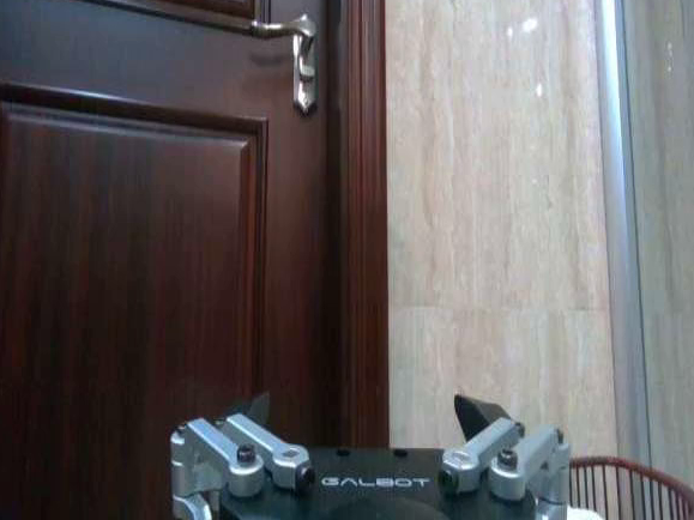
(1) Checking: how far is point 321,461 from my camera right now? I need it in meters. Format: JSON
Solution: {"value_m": 0.130}
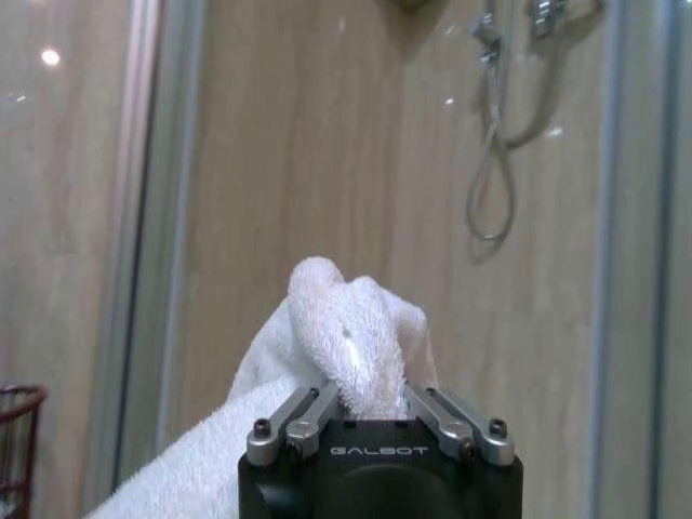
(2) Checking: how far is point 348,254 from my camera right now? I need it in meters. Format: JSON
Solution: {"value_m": 1.167}
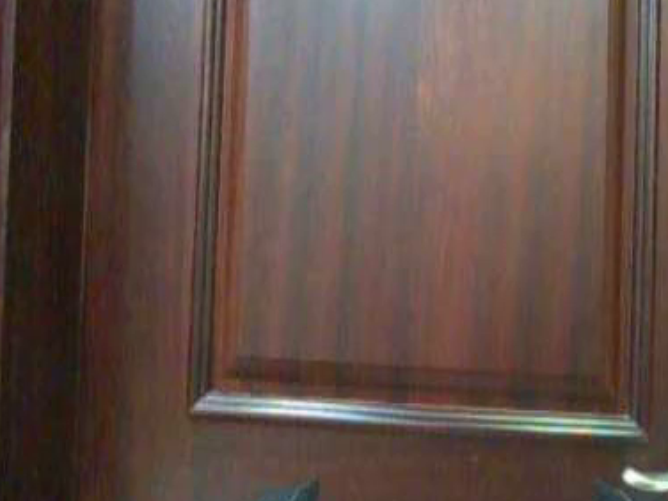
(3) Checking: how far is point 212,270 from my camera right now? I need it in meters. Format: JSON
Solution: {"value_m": 0.593}
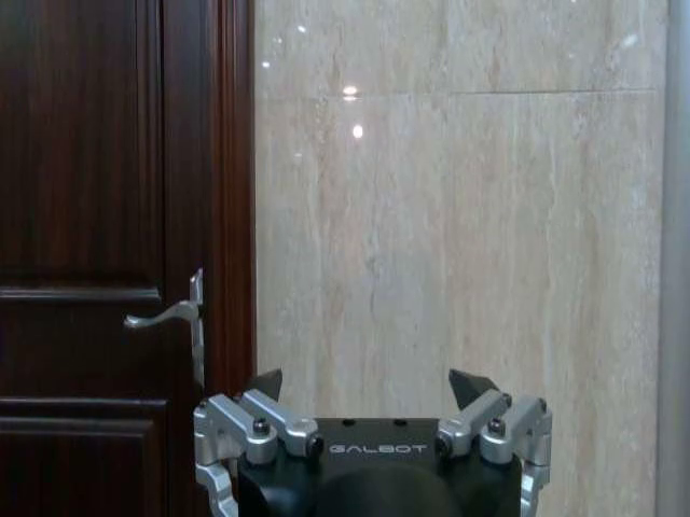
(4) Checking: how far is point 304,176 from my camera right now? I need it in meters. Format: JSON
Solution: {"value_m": 0.442}
